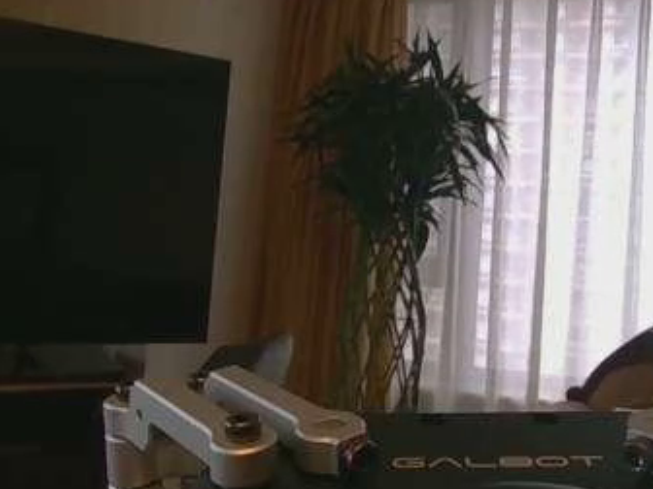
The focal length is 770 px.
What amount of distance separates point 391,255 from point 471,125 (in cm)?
51.0

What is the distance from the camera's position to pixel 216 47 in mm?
2869

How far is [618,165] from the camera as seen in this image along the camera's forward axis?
2.887m

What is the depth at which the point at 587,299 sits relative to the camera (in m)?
2.929

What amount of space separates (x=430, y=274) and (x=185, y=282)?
1.100 metres

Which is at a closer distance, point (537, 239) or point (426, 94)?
point (426, 94)

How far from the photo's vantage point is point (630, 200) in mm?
2866

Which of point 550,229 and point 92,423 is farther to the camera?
point 550,229

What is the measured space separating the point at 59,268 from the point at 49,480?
0.581m

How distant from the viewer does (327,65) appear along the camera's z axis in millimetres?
3199

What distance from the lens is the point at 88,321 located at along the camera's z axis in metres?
2.418

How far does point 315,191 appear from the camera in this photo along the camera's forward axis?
10.529 feet

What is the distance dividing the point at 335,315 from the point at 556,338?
35.09 inches

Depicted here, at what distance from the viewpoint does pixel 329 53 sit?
320.5 cm

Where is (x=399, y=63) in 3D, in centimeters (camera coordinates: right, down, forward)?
(30.2, -75.1, 310.2)

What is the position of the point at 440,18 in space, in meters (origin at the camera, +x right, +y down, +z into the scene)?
(0.489, -0.976, 3.199)

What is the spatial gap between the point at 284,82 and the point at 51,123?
1.182m

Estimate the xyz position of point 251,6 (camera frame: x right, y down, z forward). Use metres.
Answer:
(-0.296, -0.959, 3.069)

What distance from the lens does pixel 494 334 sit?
10.055 feet

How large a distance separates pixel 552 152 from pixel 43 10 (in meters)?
1.995
